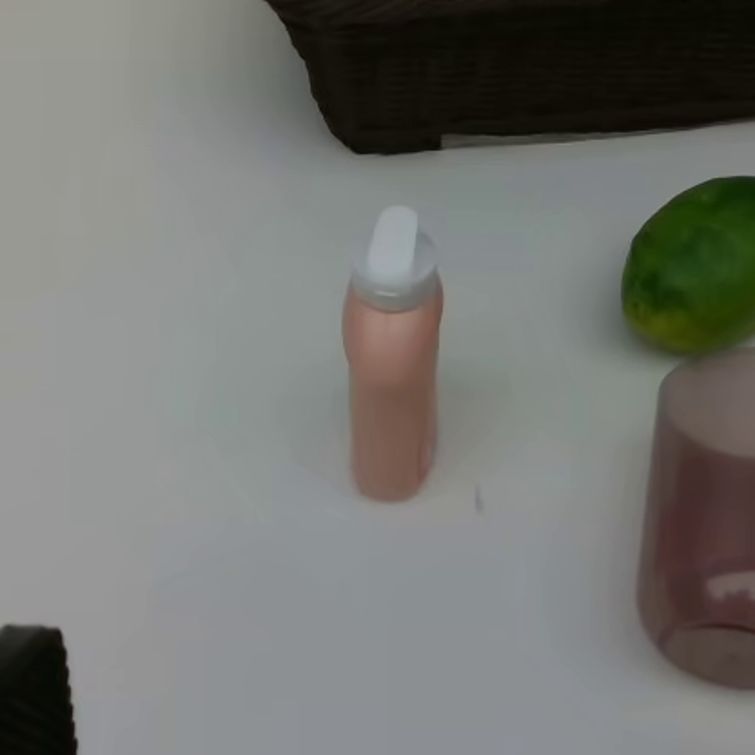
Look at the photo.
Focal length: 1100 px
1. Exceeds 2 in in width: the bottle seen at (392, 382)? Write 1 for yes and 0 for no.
0
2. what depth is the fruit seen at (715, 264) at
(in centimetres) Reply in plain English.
The depth of the fruit seen at (715, 264) is 41.3 cm.
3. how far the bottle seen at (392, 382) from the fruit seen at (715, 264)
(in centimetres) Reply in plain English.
Taking depth into account, the bottle seen at (392, 382) and the fruit seen at (715, 264) are 14.2 cm apart.
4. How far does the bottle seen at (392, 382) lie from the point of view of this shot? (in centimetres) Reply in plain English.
The distance between the lens and the bottle seen at (392, 382) is 35.2 cm.
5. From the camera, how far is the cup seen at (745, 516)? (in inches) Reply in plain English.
The depth of the cup seen at (745, 516) is 13.3 in.
